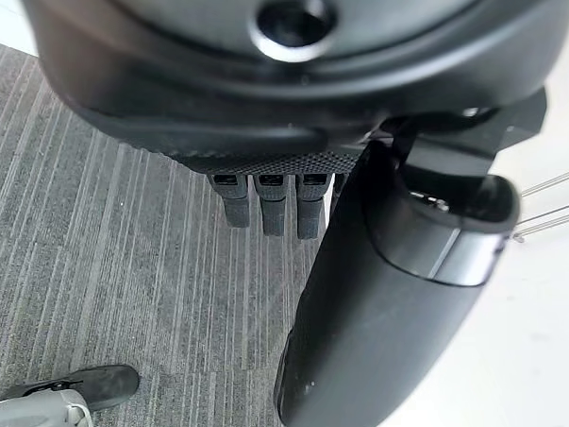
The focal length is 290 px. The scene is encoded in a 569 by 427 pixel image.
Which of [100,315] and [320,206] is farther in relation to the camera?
[100,315]

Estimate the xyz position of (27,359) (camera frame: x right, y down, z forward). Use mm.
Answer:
(-386, 219, 425)

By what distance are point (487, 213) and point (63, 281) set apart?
1.981ft

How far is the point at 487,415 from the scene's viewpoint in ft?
1.360

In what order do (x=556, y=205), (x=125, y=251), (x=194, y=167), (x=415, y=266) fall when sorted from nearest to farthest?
(x=415, y=266), (x=194, y=167), (x=556, y=205), (x=125, y=251)

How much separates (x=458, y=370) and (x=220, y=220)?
1.817ft

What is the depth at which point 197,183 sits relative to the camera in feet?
2.222

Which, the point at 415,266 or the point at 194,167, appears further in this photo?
the point at 194,167

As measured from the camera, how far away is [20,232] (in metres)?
0.476

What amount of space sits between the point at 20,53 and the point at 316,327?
2.674 feet

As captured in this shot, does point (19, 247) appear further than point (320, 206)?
Yes

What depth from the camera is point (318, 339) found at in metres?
0.060

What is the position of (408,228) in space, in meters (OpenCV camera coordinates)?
(0.021, 0.003, 0.048)

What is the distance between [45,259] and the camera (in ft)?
1.580

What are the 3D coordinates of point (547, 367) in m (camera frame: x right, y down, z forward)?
(0.364, 0.212, 0.369)

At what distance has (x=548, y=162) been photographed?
0.424 meters

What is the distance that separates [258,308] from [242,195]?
55.3 cm

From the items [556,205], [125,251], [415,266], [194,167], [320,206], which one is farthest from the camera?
[125,251]

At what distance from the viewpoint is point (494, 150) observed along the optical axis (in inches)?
2.06

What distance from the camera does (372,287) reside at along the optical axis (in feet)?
0.167

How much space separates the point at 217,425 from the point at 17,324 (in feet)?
1.216

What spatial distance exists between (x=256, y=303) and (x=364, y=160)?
0.629 meters

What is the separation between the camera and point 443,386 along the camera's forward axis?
0.478 m
